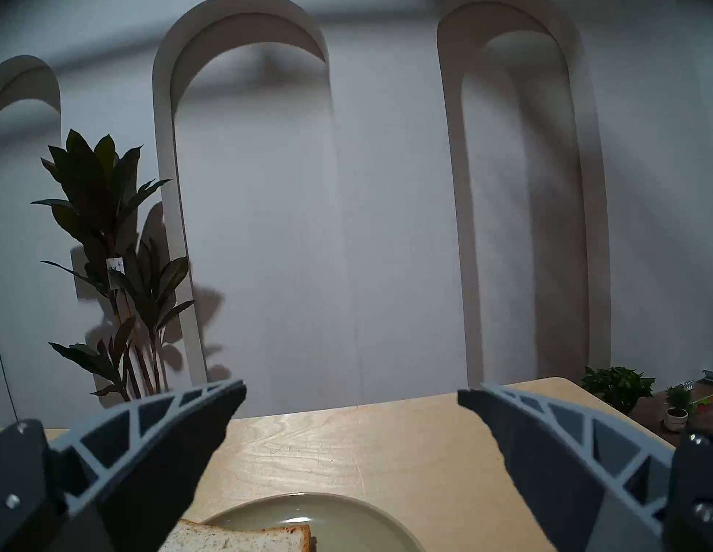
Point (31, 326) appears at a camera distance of 1.68m.
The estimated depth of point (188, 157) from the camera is 1.69m.
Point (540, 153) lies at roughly 1.80m from the camera.
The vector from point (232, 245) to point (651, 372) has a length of 2.33m.
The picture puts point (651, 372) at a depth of 1.71m.
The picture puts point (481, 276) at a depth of 1.83m.
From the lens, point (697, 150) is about 1.65m away.
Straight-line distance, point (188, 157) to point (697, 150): 2.74m.
